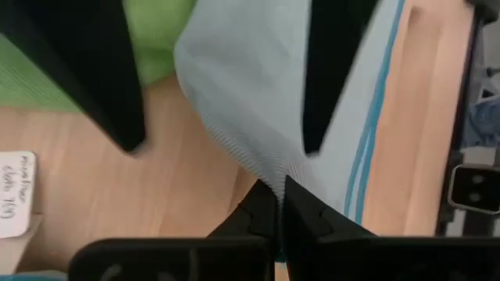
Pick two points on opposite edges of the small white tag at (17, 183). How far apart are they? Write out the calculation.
True size ≈ 5.0 cm
Edges: (17, 151), (17, 236)
Apparent size = 236 - 151 = 85 px
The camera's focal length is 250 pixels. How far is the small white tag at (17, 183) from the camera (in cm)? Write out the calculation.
Depth = focal length * true size / apparent size = 250 * 5.0 / 85 = 14.7 cm
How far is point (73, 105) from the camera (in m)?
0.158
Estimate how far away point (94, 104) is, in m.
0.081
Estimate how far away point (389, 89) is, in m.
0.257
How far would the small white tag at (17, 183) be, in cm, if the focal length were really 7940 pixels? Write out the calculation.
Depth = focal length * true size / apparent size = 7940 * 5.0 / 85 = 467.1 cm
